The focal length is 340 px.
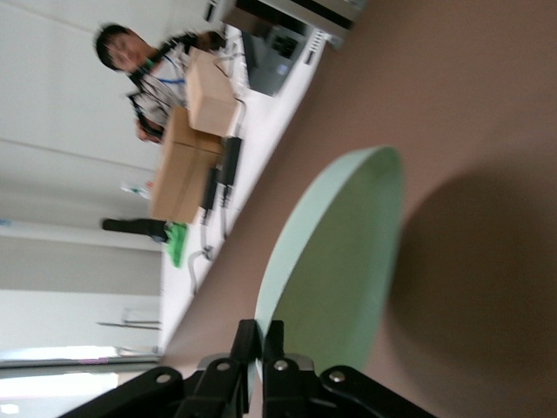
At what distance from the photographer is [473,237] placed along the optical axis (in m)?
0.23

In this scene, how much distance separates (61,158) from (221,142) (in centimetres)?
192.4

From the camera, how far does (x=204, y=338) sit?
2.398 feet

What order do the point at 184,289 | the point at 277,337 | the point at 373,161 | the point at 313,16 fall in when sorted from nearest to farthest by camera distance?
the point at 277,337, the point at 373,161, the point at 313,16, the point at 184,289

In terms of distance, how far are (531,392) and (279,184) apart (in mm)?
383

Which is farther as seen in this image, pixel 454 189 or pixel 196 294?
pixel 196 294

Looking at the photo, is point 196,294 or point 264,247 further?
point 196,294

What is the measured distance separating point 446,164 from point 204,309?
65.9 cm

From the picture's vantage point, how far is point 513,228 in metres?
0.20

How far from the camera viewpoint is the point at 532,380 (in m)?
0.18

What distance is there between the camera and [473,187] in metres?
0.23

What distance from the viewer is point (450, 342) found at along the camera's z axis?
0.23m

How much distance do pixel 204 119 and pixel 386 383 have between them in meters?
0.72

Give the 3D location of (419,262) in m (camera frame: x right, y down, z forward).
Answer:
(0.108, 0.039, 0.263)

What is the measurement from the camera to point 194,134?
2.851ft

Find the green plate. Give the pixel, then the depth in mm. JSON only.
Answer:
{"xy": [344, 260], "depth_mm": 227}

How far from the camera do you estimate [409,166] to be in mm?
286

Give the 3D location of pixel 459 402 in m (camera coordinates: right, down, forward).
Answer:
(0.117, 0.124, 0.218)
